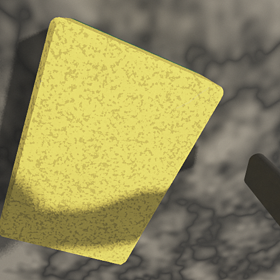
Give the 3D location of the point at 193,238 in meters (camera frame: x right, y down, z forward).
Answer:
(0.031, 0.057, 0.146)

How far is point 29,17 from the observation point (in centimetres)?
8.8

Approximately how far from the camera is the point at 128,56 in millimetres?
71

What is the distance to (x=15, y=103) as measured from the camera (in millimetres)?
101

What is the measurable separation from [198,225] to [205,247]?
0.061 ft

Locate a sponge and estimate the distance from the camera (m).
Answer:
(101, 142), 0.082 m

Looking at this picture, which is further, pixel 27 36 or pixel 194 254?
pixel 194 254

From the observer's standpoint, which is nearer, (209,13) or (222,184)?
(209,13)

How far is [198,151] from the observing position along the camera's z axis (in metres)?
0.120

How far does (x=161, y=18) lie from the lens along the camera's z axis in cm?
9.3

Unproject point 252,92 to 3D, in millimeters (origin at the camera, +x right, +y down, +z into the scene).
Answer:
(49, -21, 110)

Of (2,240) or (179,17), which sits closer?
(179,17)

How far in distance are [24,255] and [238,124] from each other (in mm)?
137

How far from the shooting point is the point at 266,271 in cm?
16.5

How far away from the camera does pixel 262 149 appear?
124 mm

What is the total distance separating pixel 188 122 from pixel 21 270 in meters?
0.137

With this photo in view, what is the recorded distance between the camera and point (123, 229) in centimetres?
10.0

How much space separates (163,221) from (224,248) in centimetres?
4.5
